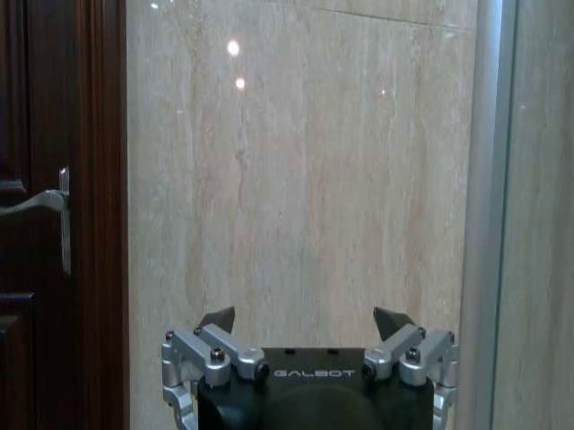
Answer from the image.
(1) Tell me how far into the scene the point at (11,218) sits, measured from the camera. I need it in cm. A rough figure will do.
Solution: Estimated at 47 centimetres.
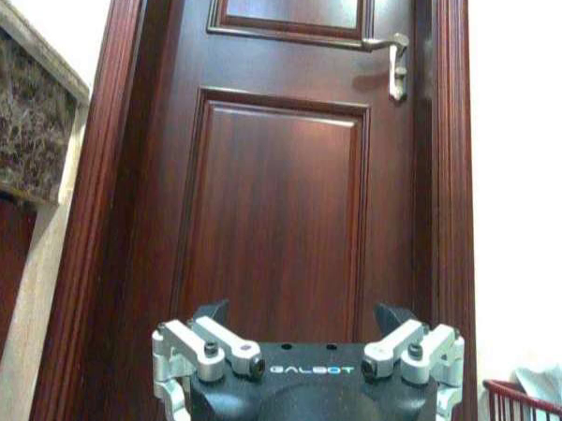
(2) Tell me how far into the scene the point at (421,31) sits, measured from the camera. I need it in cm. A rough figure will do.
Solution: Estimated at 78 centimetres.
